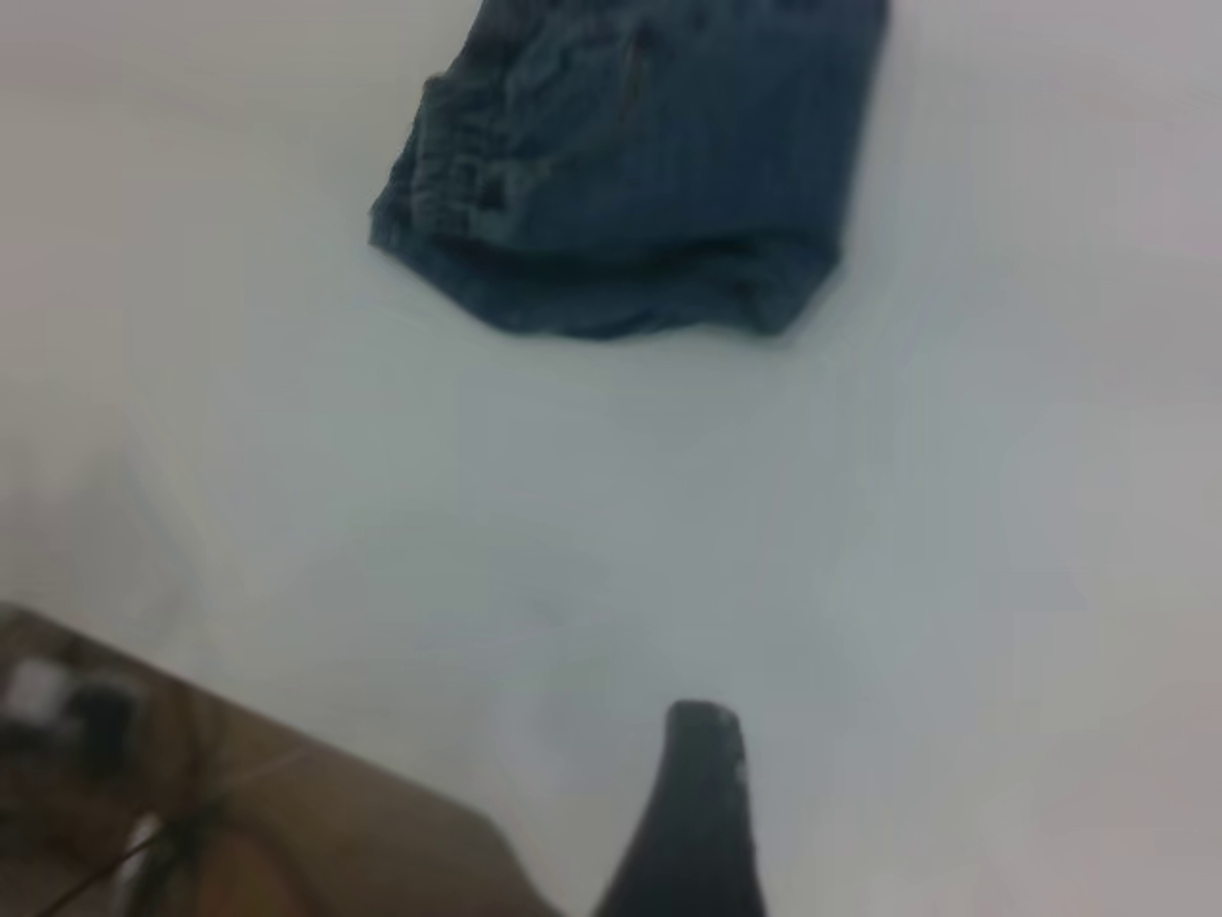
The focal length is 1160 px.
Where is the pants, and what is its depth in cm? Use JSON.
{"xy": [629, 170], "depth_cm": 59.4}
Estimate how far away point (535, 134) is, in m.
0.620
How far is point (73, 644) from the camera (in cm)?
64.6
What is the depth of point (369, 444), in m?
0.638
